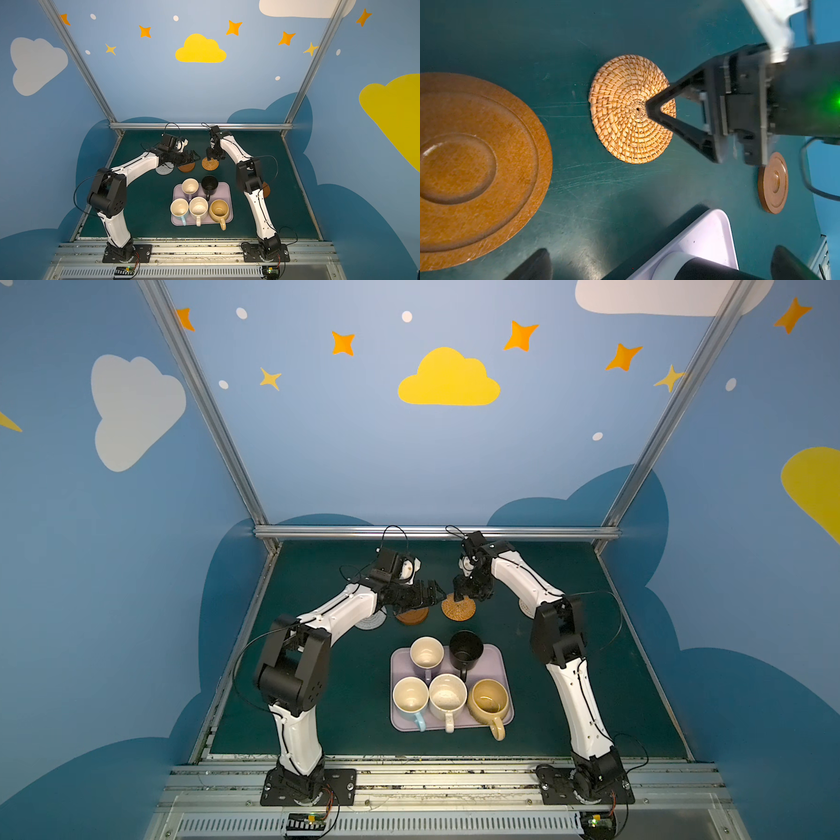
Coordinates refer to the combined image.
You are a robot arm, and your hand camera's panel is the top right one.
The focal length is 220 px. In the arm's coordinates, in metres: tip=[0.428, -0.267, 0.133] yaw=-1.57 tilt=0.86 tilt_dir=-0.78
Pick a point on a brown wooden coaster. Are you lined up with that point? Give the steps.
Brown wooden coaster: at (443, 168)
Where the gripper would land if lowered straight down: (568, 207)
Gap right in the image ≈ -0.077 m
Gap up in the image ≈ 0.034 m
Image right, in the arm's axes = (cos(yaw), sin(yaw)) = (cos(-1.57), sin(-1.57)) = (0.001, -1.000)
Image up, in the arm's axes = (-sin(yaw), cos(yaw)) = (1.000, 0.001)
Move = gap right × image right + gap up × image up = -0.077 × (0.001, -1.000) + 0.034 × (1.000, 0.001) = (0.034, 0.077) m
New position = tip + move = (0.428, -0.267) + (0.034, 0.077) = (0.462, -0.190) m
Distance to move = √(0.034² + 0.077²) = 0.084 m
Lined up (within 0.02 m)? 0.084 ≥ 0.02, so no
